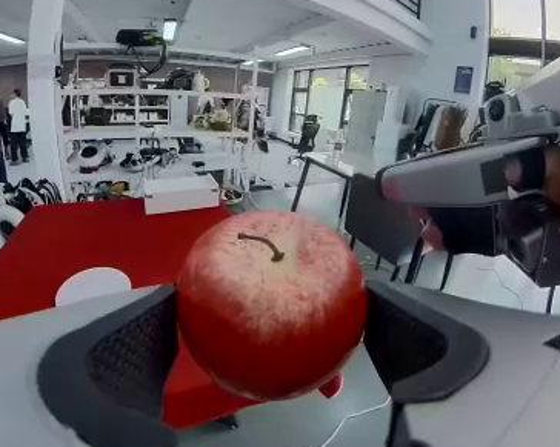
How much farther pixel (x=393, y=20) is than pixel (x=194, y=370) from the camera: 2.13 meters.
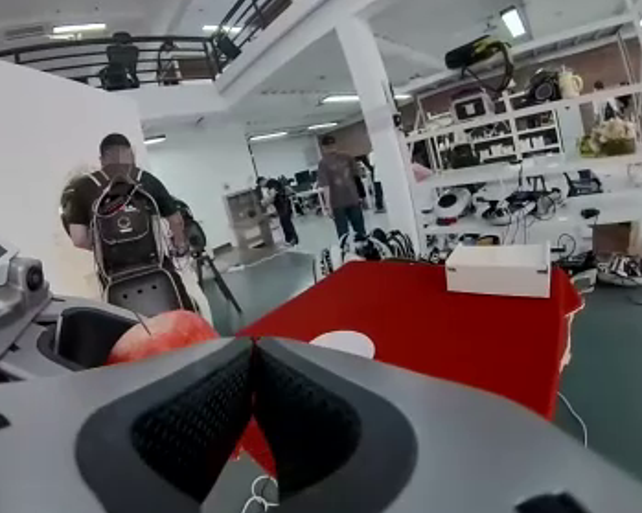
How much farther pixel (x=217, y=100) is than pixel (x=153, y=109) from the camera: 0.62 meters.
